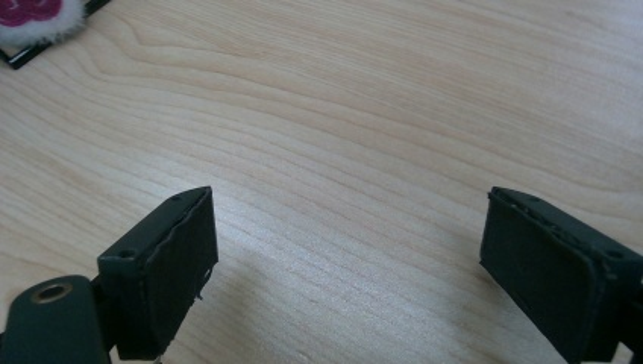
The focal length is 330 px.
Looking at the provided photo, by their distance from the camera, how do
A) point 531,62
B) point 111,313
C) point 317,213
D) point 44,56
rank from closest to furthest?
point 111,313 < point 317,213 < point 531,62 < point 44,56

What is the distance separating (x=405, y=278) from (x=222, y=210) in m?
0.07

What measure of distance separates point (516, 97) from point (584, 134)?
28mm

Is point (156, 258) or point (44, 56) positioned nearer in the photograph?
point (156, 258)

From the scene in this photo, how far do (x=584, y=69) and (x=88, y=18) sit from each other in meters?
0.25

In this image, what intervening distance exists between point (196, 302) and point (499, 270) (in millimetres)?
90

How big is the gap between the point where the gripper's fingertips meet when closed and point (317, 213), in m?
0.01

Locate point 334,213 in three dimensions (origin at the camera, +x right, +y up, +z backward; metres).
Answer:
(0.005, -0.011, -0.115)

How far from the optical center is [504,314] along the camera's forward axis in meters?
0.10

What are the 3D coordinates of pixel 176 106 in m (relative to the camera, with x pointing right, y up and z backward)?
(-0.063, 0.034, -0.145)

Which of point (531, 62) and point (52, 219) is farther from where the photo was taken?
point (531, 62)

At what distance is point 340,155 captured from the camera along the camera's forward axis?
0.13 metres

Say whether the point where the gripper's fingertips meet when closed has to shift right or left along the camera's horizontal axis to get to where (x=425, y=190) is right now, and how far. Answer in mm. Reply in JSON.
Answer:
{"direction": "right", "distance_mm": 28}

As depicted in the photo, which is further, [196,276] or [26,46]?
[26,46]

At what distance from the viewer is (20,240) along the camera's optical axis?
0.12 meters

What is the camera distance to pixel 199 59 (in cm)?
15.9

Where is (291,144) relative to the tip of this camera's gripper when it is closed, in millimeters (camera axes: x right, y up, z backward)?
(-20, 23, -18)

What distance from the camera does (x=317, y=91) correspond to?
0.14 m

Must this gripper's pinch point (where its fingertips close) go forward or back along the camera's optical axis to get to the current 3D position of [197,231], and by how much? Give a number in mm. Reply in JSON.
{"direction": "back", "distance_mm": 31}

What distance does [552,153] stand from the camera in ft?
0.40

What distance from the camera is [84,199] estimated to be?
0.409 feet

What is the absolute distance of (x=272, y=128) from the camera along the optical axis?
0.445 feet

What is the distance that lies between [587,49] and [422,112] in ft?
0.28

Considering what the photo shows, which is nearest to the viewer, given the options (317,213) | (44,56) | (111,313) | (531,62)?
(111,313)

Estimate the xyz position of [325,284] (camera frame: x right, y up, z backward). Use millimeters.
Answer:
(2, -32, -104)

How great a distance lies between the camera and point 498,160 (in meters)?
0.12

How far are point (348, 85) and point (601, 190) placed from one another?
0.10m
